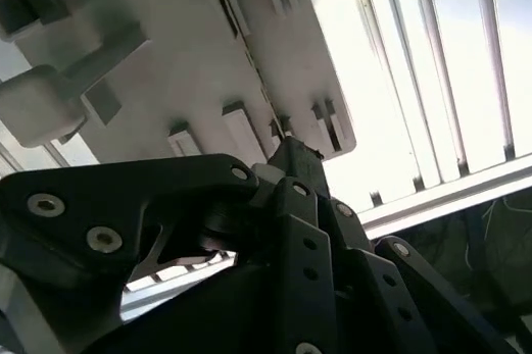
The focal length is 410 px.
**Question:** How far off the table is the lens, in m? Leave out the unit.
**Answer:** 0.301

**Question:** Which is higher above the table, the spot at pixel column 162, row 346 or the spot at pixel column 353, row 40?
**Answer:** spot at pixel column 162, row 346

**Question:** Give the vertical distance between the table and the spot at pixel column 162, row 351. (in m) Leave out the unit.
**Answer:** 0.261

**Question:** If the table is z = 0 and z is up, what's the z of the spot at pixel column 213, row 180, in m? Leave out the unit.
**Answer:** 0.209

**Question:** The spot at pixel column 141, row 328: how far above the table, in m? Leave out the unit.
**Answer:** 0.257

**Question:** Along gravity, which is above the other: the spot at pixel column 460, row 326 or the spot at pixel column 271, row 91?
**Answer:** spot at pixel column 460, row 326

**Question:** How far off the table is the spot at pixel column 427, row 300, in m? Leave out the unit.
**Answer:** 0.229

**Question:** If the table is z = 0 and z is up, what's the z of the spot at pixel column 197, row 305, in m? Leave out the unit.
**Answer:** 0.249

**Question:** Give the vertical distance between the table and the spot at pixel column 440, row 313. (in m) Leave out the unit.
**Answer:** 0.233

